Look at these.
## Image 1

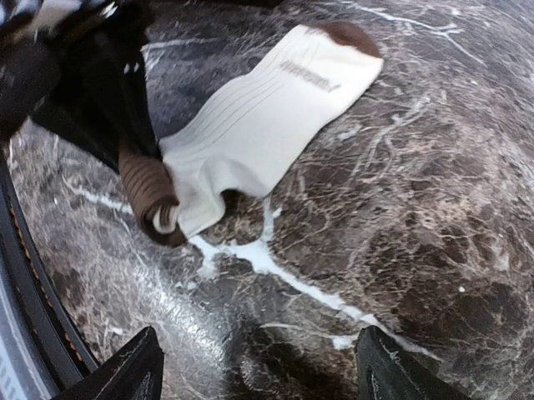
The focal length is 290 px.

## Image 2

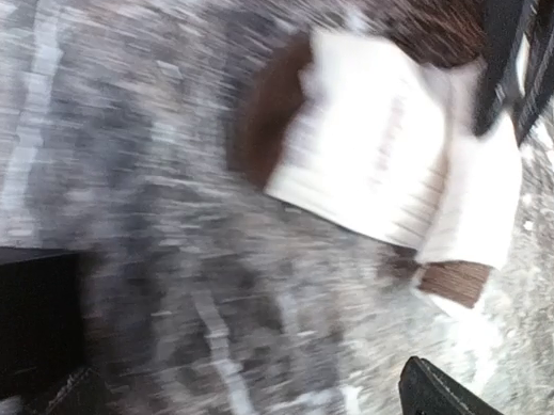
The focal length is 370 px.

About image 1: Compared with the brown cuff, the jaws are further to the right in the image.
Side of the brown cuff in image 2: right.
